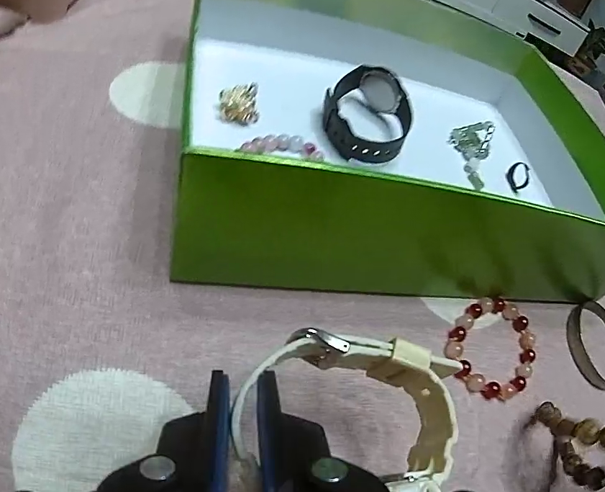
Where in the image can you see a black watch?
(367, 113)

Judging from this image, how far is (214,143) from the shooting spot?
226 mm

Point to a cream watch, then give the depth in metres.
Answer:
(434,413), 0.129 metres

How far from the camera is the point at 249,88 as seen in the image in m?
0.238

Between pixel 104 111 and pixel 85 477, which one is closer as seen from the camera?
pixel 85 477

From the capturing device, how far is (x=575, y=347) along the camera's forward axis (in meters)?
0.226

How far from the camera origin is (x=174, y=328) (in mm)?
164

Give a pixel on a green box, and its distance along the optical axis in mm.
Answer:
[385,239], 166 mm

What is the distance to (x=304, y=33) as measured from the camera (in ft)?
0.967

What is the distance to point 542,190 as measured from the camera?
0.309 m

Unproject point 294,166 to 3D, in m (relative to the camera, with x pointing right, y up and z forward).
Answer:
(-0.002, 0.023, 0.129)

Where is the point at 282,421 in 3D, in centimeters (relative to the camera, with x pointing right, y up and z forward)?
(-0.4, -4.0, 9.5)

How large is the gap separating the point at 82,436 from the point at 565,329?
263 mm

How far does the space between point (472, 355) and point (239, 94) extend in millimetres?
185

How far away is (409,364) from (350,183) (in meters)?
0.058

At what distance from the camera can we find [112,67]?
0.248 m

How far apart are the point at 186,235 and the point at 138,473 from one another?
9.2 centimetres

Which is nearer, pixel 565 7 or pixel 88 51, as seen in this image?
pixel 88 51

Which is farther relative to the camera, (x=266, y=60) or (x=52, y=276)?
(x=266, y=60)

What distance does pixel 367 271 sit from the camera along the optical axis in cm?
18.5

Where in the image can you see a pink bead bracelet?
(280, 145)
